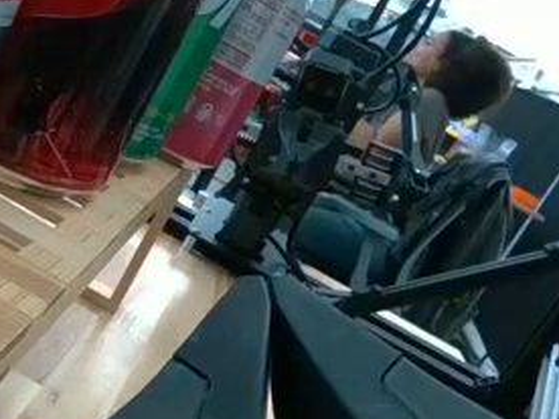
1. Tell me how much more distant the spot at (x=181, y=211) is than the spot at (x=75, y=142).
approx. 24.0 inches
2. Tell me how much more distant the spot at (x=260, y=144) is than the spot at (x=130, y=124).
approx. 15.4 inches
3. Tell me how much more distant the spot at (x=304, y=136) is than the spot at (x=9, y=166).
approx. 15.9 inches
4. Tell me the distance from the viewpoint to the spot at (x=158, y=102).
approx. 10.5 inches
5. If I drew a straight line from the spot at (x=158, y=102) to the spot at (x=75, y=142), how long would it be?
approx. 2.9 inches
